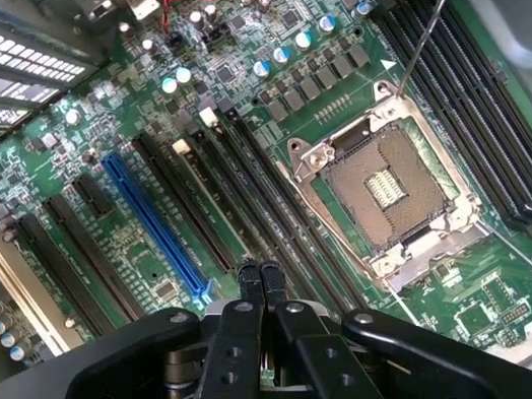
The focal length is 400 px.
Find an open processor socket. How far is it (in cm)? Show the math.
Pixel: (383, 190)
Endpoints: (342, 128), (430, 262)
Size in pixels = sqrt((430 - 342)^2 + (262 - 128)^2) = 160 px
Physical size ≈ 8.5 cm
Depth = focal length * physical size / size in pixels = 400 * 8.5 / 160 = 21.2 cm
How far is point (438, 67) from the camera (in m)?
0.212
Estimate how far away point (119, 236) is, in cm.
22.8
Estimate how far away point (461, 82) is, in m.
0.213
